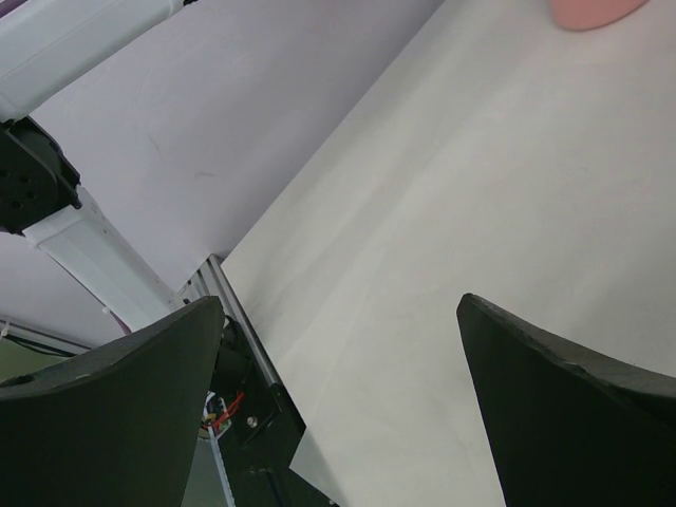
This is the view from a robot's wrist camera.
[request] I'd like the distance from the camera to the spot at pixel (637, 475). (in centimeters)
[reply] About 6.3 cm from the camera.
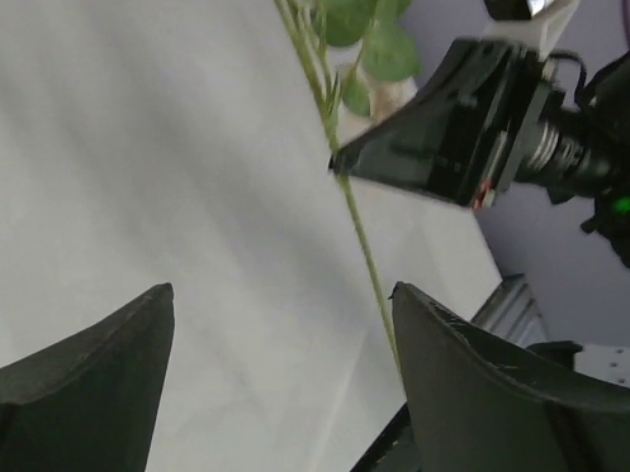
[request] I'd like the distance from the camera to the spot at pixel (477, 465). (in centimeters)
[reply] About 8.5 cm from the camera.
